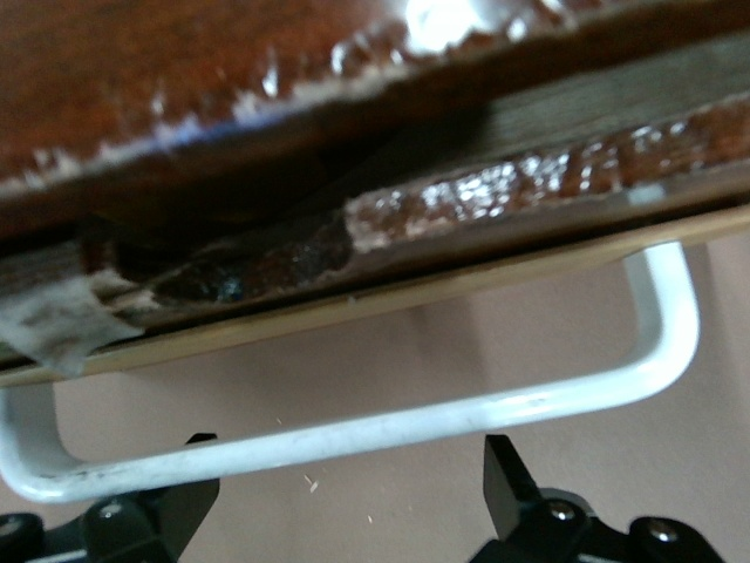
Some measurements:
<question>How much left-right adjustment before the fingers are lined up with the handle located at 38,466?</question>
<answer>Left: 7.9 centimetres</answer>
